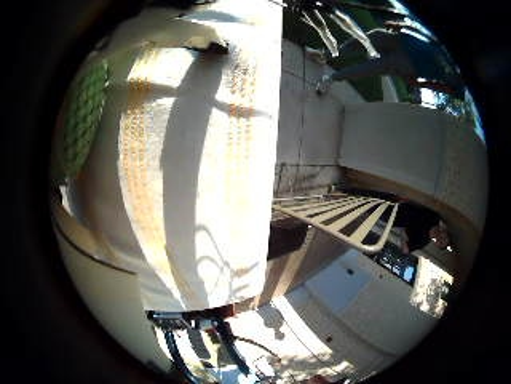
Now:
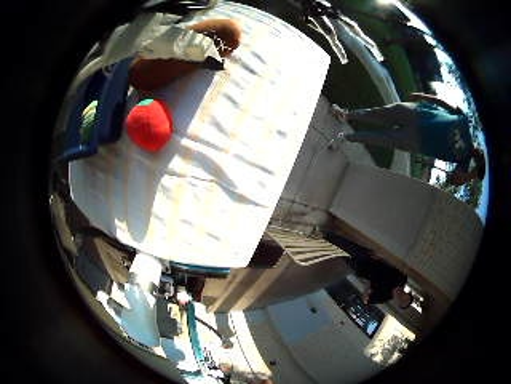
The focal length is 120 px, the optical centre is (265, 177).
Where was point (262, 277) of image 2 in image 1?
[291, 258]
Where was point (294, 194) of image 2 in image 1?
[297, 156]
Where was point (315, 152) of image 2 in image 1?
[304, 102]
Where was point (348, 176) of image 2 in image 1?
[348, 121]
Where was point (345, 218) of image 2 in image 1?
[359, 167]
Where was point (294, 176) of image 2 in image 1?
[290, 135]
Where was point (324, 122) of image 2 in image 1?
[304, 68]
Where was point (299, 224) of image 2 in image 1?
[312, 188]
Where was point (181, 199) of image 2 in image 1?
out of view
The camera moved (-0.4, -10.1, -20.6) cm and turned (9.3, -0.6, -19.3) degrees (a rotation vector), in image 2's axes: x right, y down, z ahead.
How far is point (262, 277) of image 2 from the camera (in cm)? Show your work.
Match in image 1: (291, 258)
Lens distortion: too large to triangulate
Depth ≈ 149.5 cm
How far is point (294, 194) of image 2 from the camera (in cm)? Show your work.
Match in image 1: (297, 156)
Lens distortion: small
Corrected for the turn = (297, 156) rotated by (-9.3, 0.6, 19.3) degrees = (300, 187)
Shift in y = 187 - 194 = -7 px, too small to triangulate
Depth ≈ 124.3 cm
